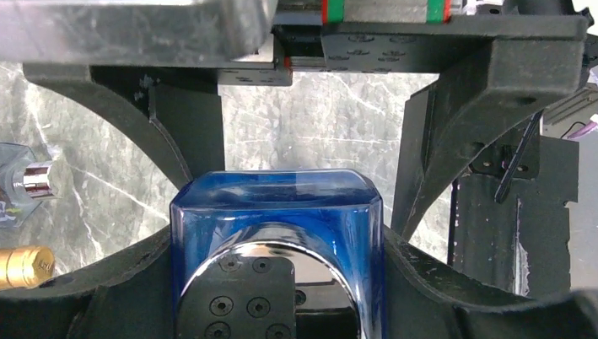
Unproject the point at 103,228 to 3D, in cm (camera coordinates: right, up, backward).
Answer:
(-20.4, -6.2, -37.8)

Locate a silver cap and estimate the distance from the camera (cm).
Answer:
(34, 179), 30.8 cm

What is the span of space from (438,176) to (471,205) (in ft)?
0.89

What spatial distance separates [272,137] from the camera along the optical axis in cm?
39.6

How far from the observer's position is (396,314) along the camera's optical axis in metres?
0.03

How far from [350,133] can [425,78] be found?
0.352 ft

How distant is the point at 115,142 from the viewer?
40.0 centimetres

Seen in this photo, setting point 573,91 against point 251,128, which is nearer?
point 573,91

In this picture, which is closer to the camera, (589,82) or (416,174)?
(416,174)

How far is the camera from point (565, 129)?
38.8 centimetres

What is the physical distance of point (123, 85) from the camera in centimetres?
10.8

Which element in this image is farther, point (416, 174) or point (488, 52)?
point (416, 174)

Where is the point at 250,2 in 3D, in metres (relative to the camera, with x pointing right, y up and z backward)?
(-0.006, 0.019, -0.042)

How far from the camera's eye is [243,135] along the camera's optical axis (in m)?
0.40

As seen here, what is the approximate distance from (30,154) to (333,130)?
0.947ft

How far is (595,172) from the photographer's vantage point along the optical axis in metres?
0.38

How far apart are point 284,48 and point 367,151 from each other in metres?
0.26

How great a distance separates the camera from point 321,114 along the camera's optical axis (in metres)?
0.40

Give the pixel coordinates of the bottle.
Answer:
(277,217)
